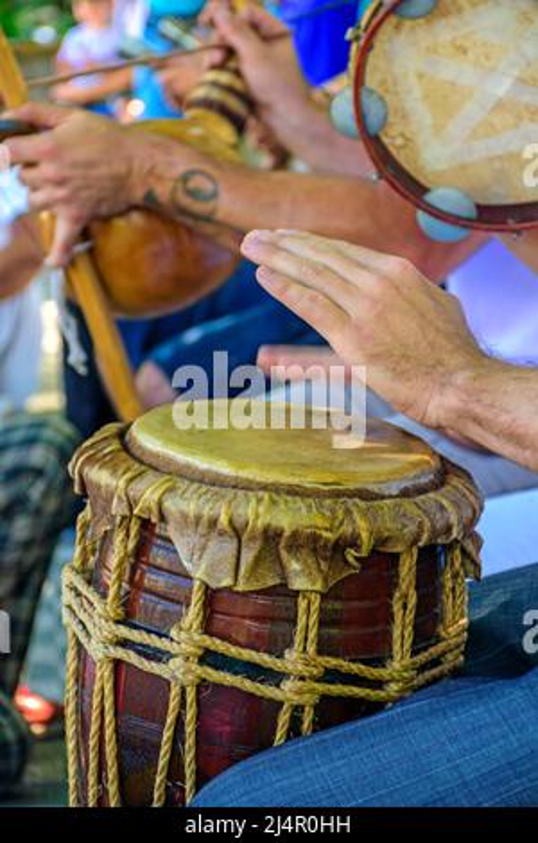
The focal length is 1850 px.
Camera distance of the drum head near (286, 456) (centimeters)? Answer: 137.7 cm.
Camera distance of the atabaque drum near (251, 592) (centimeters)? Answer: 131.2 cm.
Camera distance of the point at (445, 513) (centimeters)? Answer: 133.7 cm.
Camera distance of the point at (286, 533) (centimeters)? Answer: 128.6 cm.
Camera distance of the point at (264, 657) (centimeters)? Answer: 131.5 cm.
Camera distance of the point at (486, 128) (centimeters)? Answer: 167.0 cm.
